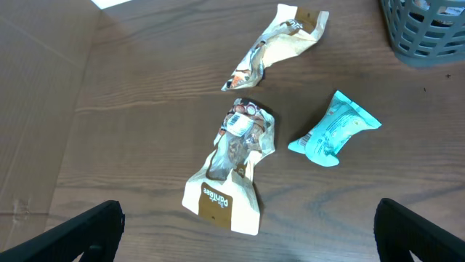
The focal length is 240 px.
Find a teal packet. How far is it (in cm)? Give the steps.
Position in the image: (346, 119)
Edges: (311, 160), (359, 107)
Apparent span = √((359 − 311)² + (160 − 107)²) = 72 px
Physical span ≈ 11.4 cm
Distance from the camera = focal length × physical span / apparent span = 240 × 11.4 / 72 = 38.0 cm
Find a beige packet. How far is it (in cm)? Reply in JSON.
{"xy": [220, 196], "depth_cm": 37.7}
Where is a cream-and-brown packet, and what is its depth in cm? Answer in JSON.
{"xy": [293, 33], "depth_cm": 40.9}
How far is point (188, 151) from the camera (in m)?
0.472
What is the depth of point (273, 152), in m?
0.413
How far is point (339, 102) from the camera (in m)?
0.375
